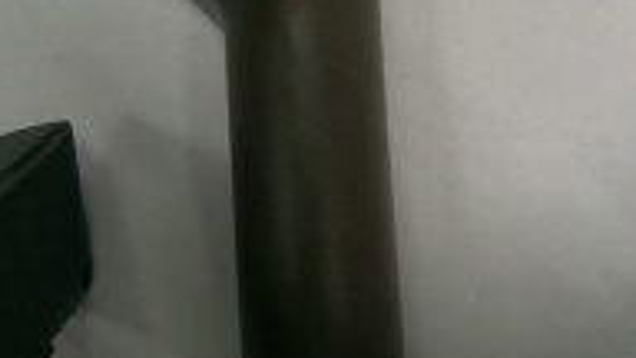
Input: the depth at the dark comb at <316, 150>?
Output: 8 cm
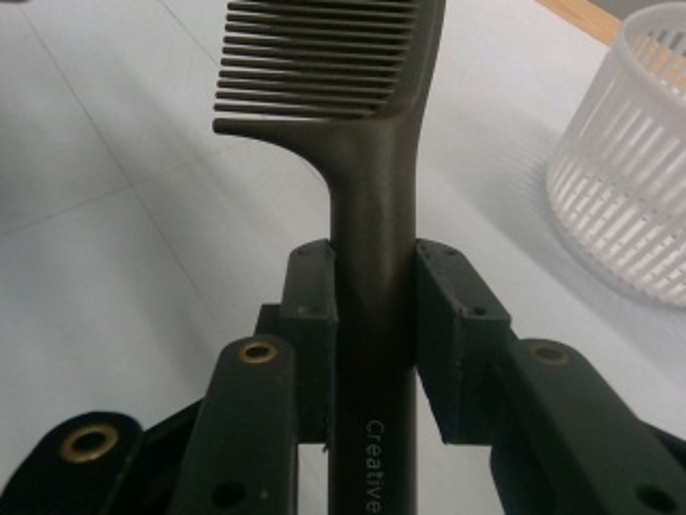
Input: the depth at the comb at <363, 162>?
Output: 8 cm
